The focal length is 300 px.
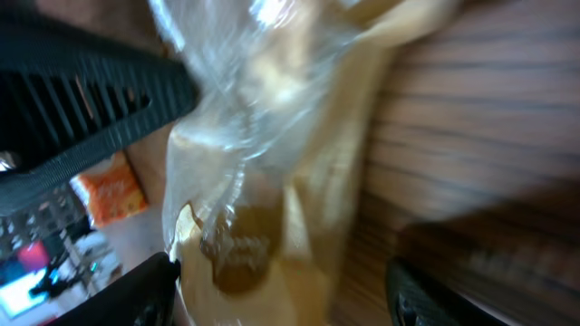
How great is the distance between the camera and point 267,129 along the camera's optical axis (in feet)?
0.33

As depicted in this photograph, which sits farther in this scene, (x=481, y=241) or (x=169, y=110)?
(x=169, y=110)

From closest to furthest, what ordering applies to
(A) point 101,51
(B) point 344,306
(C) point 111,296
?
(C) point 111,296, (A) point 101,51, (B) point 344,306

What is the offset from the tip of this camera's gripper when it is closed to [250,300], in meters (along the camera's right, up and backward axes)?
(-0.011, -0.007, 0.005)

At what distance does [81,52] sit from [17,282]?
10.364 feet

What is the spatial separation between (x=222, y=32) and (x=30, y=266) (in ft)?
10.48

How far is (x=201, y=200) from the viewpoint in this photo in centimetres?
10.2

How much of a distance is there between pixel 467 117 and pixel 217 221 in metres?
0.08

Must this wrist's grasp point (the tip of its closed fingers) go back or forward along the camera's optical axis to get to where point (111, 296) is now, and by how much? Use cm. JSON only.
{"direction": "back", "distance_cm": 2.9}

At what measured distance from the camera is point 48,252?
2.49 meters

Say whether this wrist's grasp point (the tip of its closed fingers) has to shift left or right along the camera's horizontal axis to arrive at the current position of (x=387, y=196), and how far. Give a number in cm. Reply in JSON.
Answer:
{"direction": "right", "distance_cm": 3.2}

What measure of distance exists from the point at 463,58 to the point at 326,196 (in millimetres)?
57

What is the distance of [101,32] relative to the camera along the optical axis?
0.23m

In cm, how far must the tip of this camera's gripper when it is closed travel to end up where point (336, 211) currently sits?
2.7

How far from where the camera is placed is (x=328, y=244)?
0.11m

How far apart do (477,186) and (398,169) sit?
21 millimetres

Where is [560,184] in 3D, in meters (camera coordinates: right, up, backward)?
(0.059, -0.005, -0.063)

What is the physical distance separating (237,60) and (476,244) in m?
0.09

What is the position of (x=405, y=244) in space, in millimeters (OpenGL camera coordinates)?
(39, -27, -96)

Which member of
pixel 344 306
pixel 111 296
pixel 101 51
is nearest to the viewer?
pixel 111 296

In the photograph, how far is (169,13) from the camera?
0.12 m

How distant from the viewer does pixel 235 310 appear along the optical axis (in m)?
0.09

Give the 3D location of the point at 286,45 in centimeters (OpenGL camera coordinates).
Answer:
(0.0, 3.6, -9.0)

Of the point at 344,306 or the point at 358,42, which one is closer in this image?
the point at 358,42

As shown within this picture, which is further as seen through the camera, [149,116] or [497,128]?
[149,116]

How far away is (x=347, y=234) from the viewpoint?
0.11 m

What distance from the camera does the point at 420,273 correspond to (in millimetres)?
78
